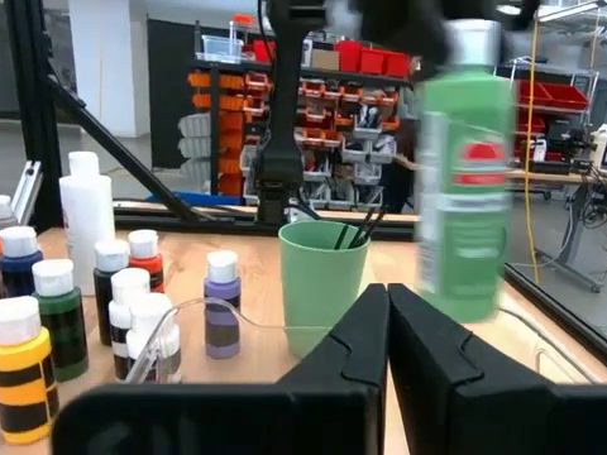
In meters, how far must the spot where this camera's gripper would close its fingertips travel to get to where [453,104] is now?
0.132

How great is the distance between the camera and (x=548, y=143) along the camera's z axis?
8.636ft

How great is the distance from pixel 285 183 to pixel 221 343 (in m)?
0.380

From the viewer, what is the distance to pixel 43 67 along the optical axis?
638 millimetres

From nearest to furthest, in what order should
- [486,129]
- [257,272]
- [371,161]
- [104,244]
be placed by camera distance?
1. [486,129]
2. [104,244]
3. [257,272]
4. [371,161]

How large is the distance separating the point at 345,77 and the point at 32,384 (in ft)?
6.719

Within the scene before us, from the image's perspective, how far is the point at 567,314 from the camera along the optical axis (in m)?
0.492

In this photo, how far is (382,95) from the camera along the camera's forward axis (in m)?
2.132

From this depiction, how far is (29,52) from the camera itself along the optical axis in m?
0.628

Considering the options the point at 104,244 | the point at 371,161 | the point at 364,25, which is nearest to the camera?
the point at 364,25

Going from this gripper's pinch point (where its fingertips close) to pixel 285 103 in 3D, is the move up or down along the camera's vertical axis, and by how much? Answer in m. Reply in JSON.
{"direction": "up", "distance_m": 0.214}

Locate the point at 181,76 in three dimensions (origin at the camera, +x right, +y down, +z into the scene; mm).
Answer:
(-1015, -1272, 3594)

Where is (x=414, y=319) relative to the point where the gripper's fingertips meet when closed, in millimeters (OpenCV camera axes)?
(0, -1, -28)

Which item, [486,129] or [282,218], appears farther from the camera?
[282,218]

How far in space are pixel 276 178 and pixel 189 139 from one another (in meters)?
2.117

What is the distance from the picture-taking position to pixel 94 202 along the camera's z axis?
475mm

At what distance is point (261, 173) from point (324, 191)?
1.628m

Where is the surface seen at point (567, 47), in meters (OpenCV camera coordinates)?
(2.929, -2.008, 4.304)

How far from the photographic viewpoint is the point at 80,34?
4.440 m

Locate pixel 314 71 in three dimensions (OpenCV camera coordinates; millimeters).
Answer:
(60, -799, 2120)

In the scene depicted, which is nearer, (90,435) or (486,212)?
(90,435)

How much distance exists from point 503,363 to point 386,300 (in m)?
0.033

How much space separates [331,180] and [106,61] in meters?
3.401

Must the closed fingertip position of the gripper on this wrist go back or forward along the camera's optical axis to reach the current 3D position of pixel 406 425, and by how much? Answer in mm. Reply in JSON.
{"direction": "back", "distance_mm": 25}

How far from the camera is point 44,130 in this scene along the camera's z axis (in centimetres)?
66.2

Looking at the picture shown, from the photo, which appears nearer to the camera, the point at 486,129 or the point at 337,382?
the point at 337,382

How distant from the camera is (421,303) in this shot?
8.8cm
